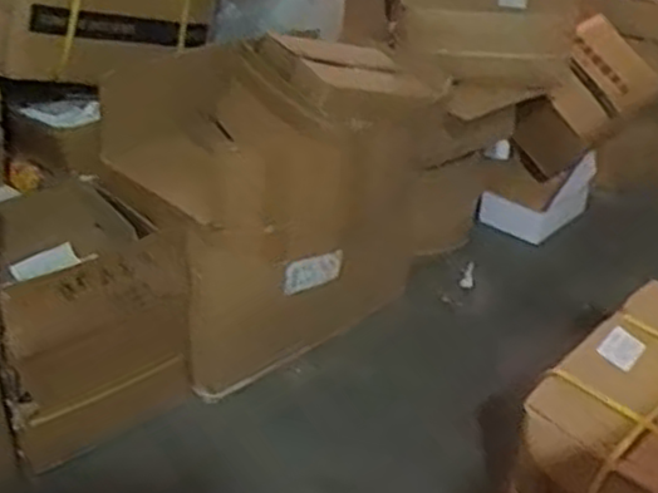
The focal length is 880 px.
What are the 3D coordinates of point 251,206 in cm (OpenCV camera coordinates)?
(-13.9, -7.3, 160.8)

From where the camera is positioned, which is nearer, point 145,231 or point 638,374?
point 638,374

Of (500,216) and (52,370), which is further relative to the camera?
(500,216)

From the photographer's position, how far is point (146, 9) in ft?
5.580

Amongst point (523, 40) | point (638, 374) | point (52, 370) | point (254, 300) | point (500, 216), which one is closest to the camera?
point (638, 374)

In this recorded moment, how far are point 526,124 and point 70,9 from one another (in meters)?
1.262

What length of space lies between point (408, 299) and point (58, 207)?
0.735 metres

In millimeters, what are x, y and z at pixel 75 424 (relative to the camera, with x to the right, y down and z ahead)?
(-460, 325, 1635)

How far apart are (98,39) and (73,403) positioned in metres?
0.700

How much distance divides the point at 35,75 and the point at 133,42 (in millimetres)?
197

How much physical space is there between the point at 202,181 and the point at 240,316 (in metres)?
0.277

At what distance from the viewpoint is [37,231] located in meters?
1.678

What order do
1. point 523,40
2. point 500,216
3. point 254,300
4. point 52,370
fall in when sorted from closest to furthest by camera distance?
1. point 52,370
2. point 254,300
3. point 523,40
4. point 500,216

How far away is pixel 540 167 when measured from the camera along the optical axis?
2.432 metres

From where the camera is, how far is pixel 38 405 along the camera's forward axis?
5.116 ft

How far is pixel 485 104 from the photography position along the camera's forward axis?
185.8 cm

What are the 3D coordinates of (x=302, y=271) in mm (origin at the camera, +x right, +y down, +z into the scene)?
(-52, 49, 1723)

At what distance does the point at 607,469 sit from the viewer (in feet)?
4.029

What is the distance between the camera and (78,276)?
59.21 inches

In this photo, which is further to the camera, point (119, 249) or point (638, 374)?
point (119, 249)

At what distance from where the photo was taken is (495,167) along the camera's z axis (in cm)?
237.8

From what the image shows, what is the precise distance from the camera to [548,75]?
1908 millimetres

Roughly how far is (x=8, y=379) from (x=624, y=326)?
1036 mm
